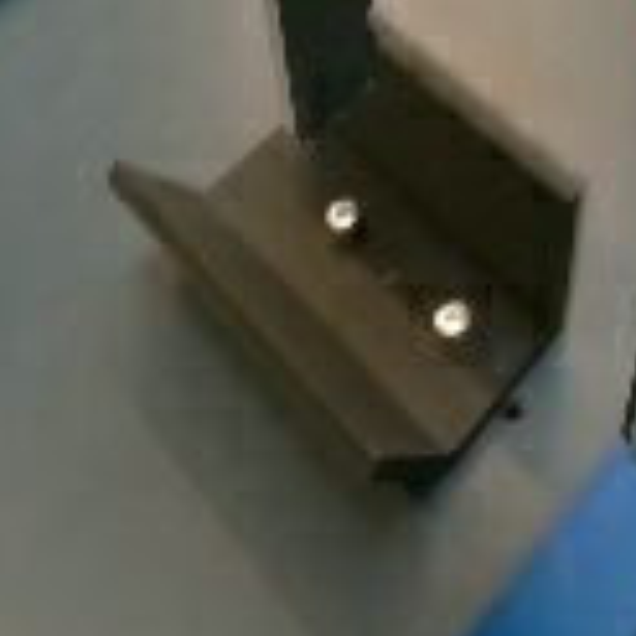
Could you check if the surface at (571, 38) is closer to the camera than 600mm? (Y/N)
Y

Between the surface at (157, 2) and the surface at (286, 209), which is at greater depth?
surface at (157, 2)

quick check: the surface at (323, 312) or the surface at (54, 43) closer to cam?
surface at (323, 312)

Could you estimate how far the surface at (385, 426) is from the camera in mm? Digits only.
223

For this image, determine the depth of the surface at (230, 473). [mm] Digits only.
251

